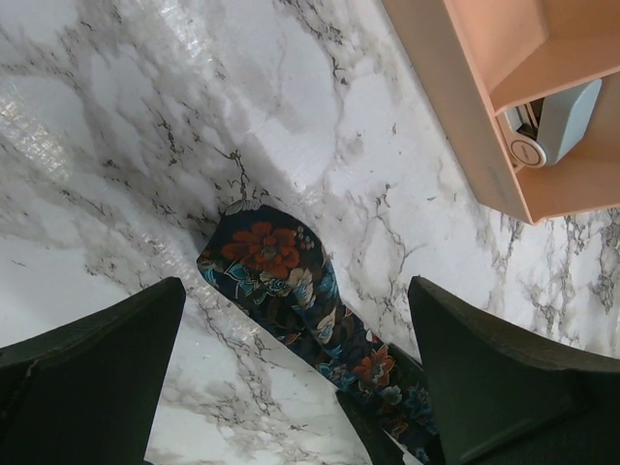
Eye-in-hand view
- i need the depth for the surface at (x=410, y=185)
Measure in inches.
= 9.1
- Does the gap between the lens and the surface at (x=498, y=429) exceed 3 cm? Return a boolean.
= True
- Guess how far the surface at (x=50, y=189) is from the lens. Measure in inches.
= 6.3
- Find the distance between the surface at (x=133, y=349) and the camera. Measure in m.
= 0.106
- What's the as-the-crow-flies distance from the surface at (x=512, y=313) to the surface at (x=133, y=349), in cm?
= 31.8
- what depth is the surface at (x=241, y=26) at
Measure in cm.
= 16.3
